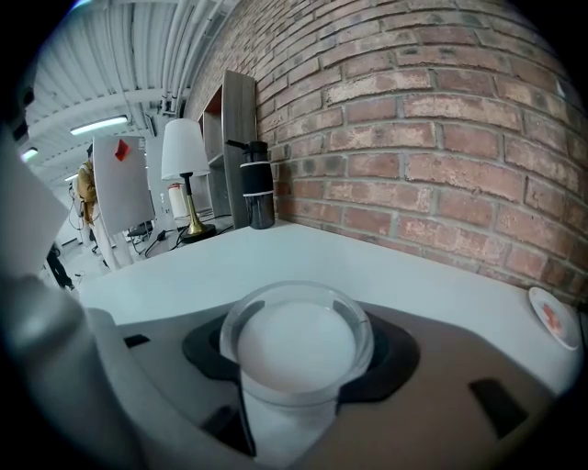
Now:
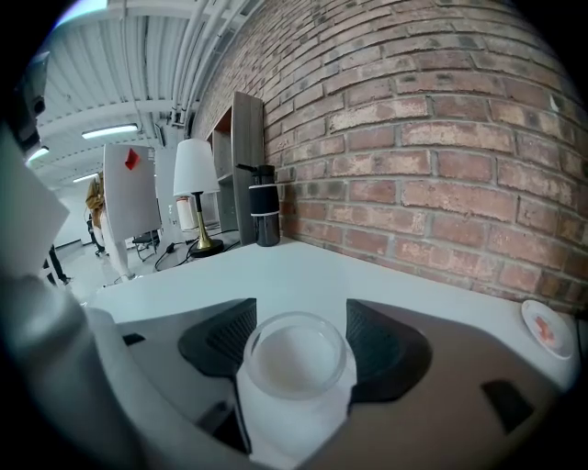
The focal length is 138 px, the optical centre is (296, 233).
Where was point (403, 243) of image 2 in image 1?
[407, 221]
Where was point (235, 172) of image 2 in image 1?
[226, 151]
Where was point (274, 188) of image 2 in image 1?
[267, 167]
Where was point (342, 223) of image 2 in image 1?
[341, 201]
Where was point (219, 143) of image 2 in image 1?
[209, 125]
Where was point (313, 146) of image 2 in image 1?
[309, 120]
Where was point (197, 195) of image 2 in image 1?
[186, 176]
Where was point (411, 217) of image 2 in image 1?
[415, 192]
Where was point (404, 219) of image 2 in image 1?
[409, 195]
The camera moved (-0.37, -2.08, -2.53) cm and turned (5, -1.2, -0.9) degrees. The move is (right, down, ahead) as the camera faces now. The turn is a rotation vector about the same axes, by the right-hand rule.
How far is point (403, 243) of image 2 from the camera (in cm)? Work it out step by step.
Match in image 1: (407, 221)
Lens distortion: too large to triangulate
Depth ≈ 24.9 cm
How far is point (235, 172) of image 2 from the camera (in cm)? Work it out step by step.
Match in image 1: (226, 151)
Lens distortion: too large to triangulate
Depth ≈ 45.0 cm
